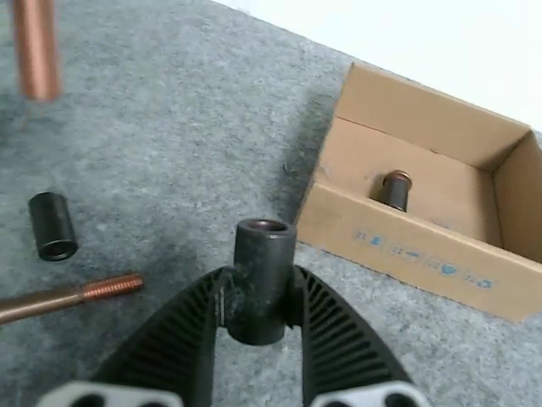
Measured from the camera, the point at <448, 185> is 0.309 m away.
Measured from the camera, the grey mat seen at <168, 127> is 0.278 m away.
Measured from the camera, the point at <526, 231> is 0.255 m away.
